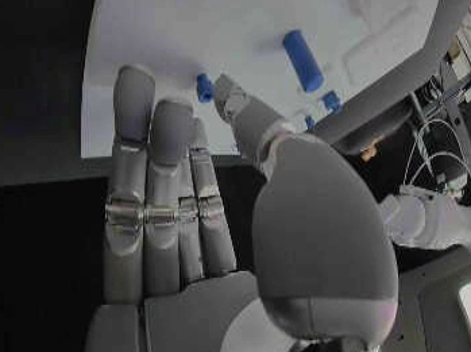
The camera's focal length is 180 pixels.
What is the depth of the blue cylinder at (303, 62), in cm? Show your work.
True size ≈ 4.1 cm
Edge pixels: (288, 32), (316, 88)
Size in pixels = √((316 - 288)² + (88 - 32)²) = 63 px
Distance from the camera = focal length · true size / size in pixels = 180 · 4.1 / 63 = 11.7 cm
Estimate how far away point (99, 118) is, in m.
0.127
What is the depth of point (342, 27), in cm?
13.6
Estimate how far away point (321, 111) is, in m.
0.316
